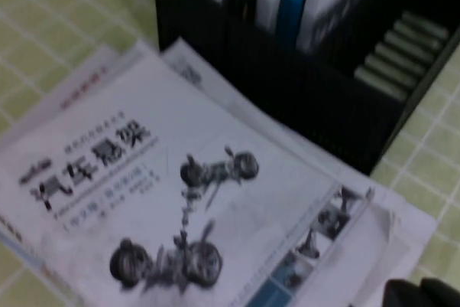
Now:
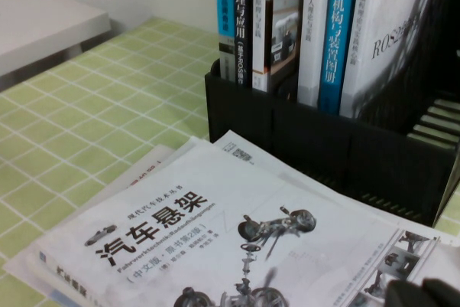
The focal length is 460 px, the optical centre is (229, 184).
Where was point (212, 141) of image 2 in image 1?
[161, 47]
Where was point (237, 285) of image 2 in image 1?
[174, 238]
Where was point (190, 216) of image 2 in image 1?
[131, 153]
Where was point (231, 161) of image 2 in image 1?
[177, 85]
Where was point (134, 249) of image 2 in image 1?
[71, 191]
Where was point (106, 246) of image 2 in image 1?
[41, 185]
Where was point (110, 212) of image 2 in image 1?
[45, 143]
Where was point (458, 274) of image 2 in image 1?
[382, 239]
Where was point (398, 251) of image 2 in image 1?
[331, 209]
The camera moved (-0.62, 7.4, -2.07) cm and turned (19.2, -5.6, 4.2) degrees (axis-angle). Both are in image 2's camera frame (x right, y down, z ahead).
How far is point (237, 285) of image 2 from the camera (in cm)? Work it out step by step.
In image 1: (174, 238)
Lens distortion: small
Without the rotation = (174, 238) rotated by (-19.2, 5.6, -4.2) degrees = (227, 409)
Shift in y = 409 - 285 = 124 px
Pixels from centre = 409 - 184 = 225 px
Depth = (focal length · move down - pixels from centre · move ahead) / shift = (460 · 7.4 - 225 · (-2.07)) / 124 = (3404 - (-465.75)) / 124 = 3869.75 / 124 = 31.2 cm
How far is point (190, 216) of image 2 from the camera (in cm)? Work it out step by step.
In image 1: (131, 153)
Lens distortion: small
Without the rotation = (131, 153) rotated by (-19.2, 5.6, -4.2) degrees = (179, 315)
Shift in y = 315 - 216 = 99 px
Pixels from centre = 315 - 184 = 131 px
Depth = (focal length · move down - pixels from centre · move ahead) / shift = (460 · 7.4 - 131 · (-2.07)) / 99 = (3404 - (-271.17)) / 99 = 3675.17 / 99 = 37.1 cm
